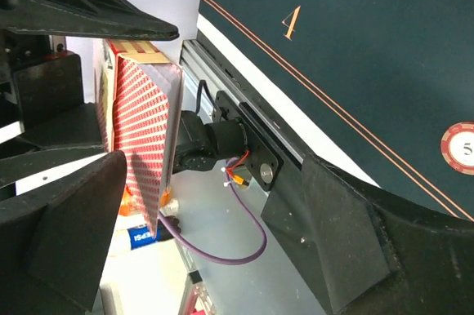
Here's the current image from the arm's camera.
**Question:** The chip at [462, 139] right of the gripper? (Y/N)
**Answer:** Y.

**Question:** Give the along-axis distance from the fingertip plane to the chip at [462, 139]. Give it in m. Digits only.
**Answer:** 0.065

